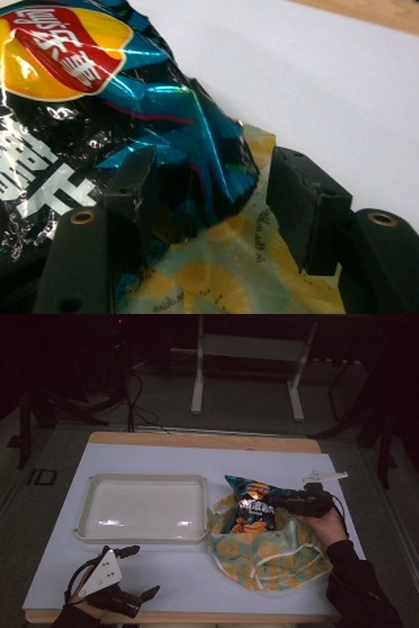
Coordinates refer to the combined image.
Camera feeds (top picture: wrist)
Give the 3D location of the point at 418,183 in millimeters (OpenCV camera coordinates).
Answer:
(123, 16, 179)

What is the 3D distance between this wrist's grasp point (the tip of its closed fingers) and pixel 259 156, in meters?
0.056

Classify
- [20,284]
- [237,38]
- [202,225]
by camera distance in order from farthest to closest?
[237,38] > [202,225] > [20,284]

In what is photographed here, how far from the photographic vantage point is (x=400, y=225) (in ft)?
0.229

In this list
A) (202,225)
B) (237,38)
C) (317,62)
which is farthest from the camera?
(237,38)

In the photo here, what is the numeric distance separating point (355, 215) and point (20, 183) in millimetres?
102

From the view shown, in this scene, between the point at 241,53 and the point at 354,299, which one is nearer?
the point at 354,299

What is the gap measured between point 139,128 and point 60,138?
0.098 feet

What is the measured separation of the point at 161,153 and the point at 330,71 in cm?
19.6

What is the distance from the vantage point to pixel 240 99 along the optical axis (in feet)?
0.758

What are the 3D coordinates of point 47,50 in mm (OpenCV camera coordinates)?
(-55, -36, 92)

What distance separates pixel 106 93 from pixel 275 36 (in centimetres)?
22.1

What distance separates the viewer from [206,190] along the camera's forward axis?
11.2 cm

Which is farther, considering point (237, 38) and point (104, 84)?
point (237, 38)

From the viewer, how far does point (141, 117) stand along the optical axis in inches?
3.85

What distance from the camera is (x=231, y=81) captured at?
0.801 ft

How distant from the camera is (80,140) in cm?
9.6

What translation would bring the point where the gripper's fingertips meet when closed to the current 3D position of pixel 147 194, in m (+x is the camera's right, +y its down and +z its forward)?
(-0.016, 0.002, -0.035)

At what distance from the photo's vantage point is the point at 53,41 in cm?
9.2

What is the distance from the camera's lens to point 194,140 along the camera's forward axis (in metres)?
0.105

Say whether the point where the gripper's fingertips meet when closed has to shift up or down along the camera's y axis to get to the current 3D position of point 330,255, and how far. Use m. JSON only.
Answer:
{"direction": "down", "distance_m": 0.018}

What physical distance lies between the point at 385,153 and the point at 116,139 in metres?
0.176

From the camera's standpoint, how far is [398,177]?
0.597 ft

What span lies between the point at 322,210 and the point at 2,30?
11.9 cm

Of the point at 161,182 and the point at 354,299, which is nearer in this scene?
the point at 354,299

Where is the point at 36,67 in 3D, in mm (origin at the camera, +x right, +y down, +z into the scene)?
(-59, -31, 92)

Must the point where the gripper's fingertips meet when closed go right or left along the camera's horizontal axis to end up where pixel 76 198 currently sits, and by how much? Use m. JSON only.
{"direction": "left", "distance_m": 0.040}
